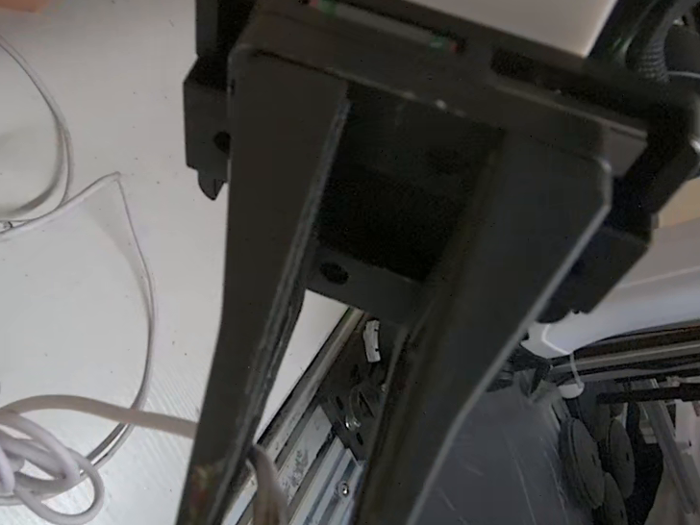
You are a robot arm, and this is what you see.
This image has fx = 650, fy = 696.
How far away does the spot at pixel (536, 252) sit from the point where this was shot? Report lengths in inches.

Roughly 4.8 inches

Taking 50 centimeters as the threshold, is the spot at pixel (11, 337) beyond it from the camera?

No

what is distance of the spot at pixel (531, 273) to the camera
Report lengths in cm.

Roughly 12.1 centimeters

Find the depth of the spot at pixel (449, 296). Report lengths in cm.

Roughly 11.9 centimeters

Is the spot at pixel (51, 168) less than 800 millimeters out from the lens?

Yes

